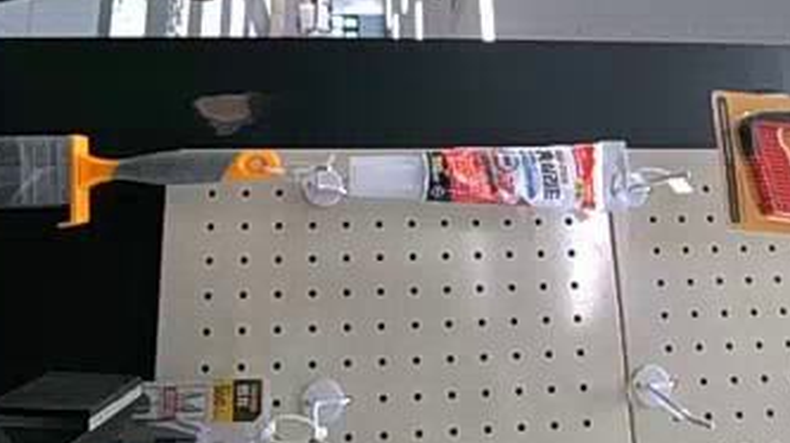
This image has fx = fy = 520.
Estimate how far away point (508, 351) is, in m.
0.44
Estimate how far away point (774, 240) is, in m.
0.48
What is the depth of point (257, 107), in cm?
49.9
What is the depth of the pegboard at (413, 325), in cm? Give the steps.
Real span ≈ 39.2 cm
Edge pixels: (160, 325), (615, 325)
Apparent span = 615 - 160 = 455 px
Depth = focal length · real span / apparent span = 520 · 39.2 / 455 = 44.8 cm
